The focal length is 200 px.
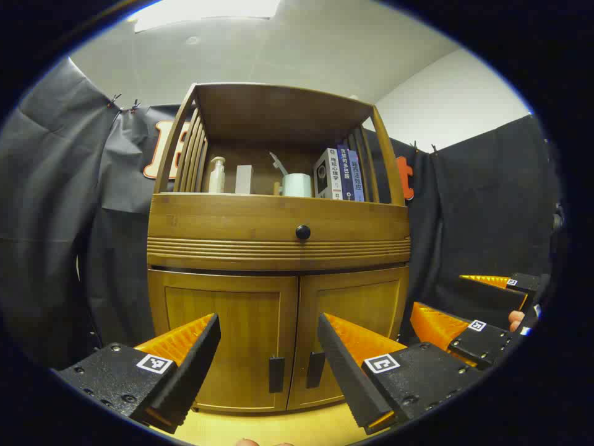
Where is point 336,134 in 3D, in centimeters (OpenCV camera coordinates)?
(17.0, -39.8, 70.9)

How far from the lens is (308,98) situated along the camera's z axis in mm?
527

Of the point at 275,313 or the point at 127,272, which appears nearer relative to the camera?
the point at 275,313

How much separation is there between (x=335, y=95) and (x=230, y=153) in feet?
1.575

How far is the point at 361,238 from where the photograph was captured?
373mm

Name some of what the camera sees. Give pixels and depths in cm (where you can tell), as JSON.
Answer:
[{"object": "cup", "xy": [297, 184], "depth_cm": 52.8}, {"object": "bottle", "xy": [217, 174], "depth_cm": 57.2}, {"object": "dark handle", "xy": [276, 373]}, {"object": "knob", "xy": [302, 232], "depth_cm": 33.6}]

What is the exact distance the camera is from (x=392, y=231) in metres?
0.397

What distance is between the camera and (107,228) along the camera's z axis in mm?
495

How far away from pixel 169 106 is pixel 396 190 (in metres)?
1.087

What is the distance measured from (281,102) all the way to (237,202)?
1.543 ft

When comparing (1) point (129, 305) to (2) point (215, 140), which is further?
(2) point (215, 140)

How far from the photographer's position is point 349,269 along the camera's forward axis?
36.6cm

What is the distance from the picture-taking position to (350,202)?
38.0 cm

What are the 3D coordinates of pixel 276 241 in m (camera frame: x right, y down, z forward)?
(-0.035, 0.035, 0.332)

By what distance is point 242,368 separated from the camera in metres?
0.299

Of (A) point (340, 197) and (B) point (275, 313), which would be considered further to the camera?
(A) point (340, 197)

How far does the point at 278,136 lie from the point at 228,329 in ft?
2.507

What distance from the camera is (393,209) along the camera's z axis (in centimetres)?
40.9
